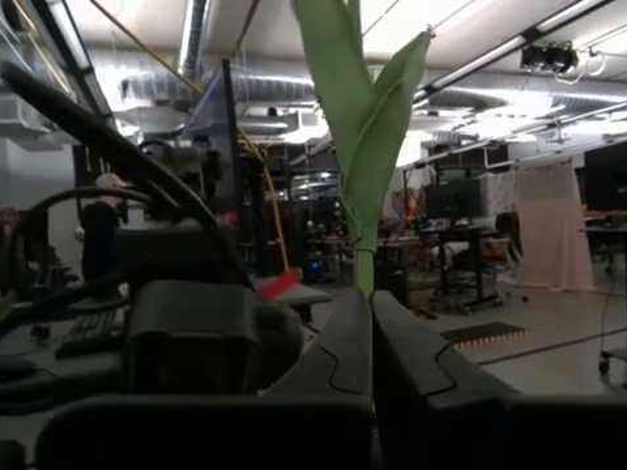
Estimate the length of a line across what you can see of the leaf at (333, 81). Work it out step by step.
True size ≈ 1.6 cm
Edges: (315, 87), (367, 73)
Size in pixels = sqrt((367 - 315)^2 + (87 - 73)^2) = 54 px
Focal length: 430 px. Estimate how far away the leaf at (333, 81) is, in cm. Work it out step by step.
Distance = focal length * true size / size in pixels = 430 * 1.6 / 54 = 12.7 cm
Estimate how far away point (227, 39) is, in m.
4.211
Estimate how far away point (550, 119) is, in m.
5.546
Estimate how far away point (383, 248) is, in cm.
504.0
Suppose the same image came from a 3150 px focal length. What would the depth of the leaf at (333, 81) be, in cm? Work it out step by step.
Distance = focal length * true size / size in pixels = 3150 * 1.6 / 54 = 93.3 cm
